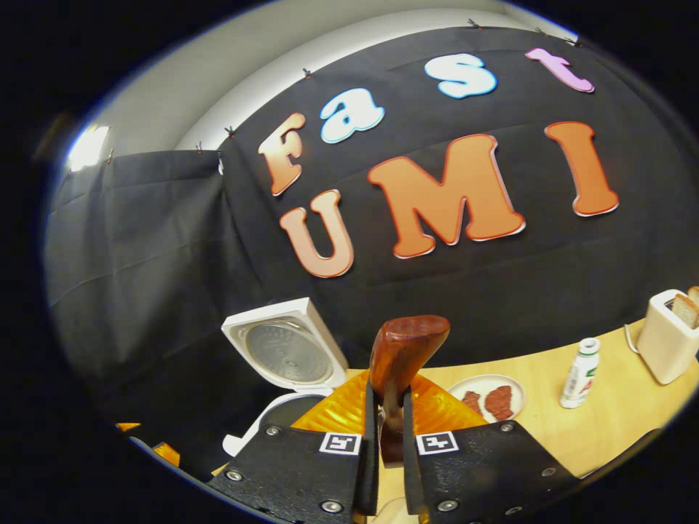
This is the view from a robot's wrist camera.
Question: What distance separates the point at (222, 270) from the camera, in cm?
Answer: 100.8cm.

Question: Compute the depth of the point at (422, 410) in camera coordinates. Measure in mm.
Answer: 83mm.

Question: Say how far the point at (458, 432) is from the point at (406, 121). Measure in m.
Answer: 0.723m.

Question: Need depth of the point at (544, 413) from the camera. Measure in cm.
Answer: 23.7cm.

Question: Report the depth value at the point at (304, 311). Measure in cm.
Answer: 36.8cm.

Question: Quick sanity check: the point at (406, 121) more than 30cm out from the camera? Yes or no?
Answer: Yes.

